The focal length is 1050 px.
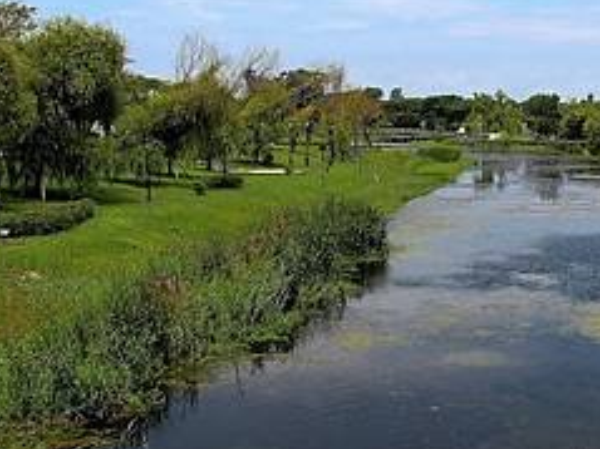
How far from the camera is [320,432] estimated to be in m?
23.6

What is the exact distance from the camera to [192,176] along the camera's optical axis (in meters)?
75.5

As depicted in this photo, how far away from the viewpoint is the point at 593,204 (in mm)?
77801

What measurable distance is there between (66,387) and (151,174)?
1983 inches

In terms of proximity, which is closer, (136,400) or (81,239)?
(136,400)

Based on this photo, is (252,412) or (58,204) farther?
(58,204)

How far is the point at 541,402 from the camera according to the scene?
25.4 m

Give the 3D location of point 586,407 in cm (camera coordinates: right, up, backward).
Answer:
(688, -441, -2487)

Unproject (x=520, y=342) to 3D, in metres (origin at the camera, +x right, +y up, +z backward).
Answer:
(6.78, -3.62, -31.84)

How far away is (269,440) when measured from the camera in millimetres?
23254

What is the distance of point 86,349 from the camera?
1084 inches

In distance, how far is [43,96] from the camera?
55.4 m

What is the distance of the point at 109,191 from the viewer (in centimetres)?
6153

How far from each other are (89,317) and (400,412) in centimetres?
977

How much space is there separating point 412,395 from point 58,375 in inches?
336

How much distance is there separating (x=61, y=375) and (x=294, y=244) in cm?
2078

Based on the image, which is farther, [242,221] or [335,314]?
[242,221]

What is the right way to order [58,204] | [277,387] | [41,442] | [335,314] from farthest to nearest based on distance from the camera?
[58,204] → [335,314] → [277,387] → [41,442]

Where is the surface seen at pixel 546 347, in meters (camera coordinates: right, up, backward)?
(7.39, -3.70, -31.12)

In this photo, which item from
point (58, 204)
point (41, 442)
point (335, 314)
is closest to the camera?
point (41, 442)

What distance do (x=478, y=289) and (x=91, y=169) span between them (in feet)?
82.3

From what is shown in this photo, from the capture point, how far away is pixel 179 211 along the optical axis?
55094mm

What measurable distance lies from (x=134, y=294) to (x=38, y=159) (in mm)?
24780
